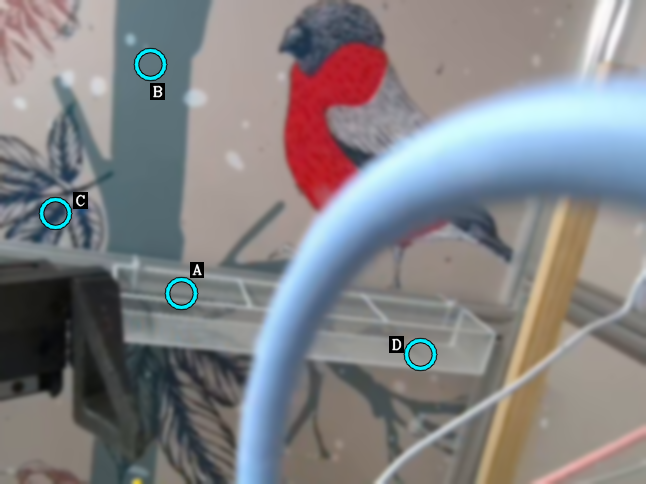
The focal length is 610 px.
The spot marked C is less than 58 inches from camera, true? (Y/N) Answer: Y
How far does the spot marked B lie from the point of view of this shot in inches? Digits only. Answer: 26.1
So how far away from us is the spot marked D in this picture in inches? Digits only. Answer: 29.8
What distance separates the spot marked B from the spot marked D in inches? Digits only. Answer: 17.3
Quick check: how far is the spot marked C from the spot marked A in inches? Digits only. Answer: 6.4
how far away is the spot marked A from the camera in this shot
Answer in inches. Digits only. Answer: 26.6
